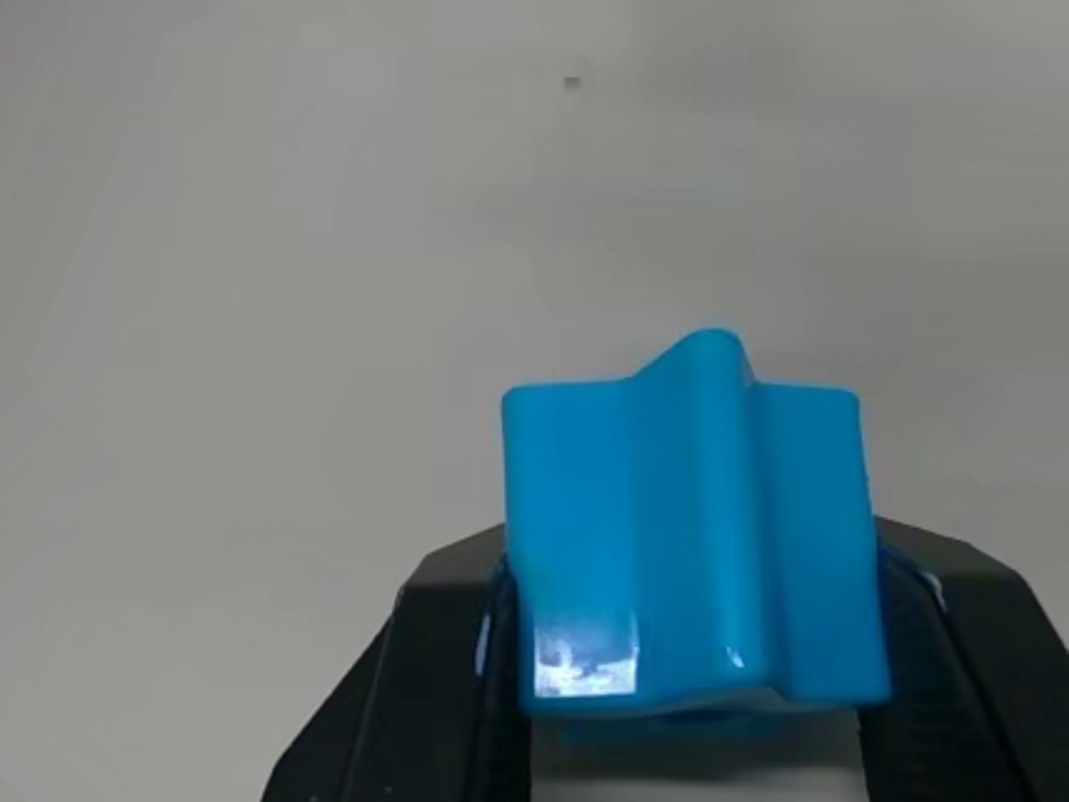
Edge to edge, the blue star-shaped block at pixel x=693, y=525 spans 1.2 in.
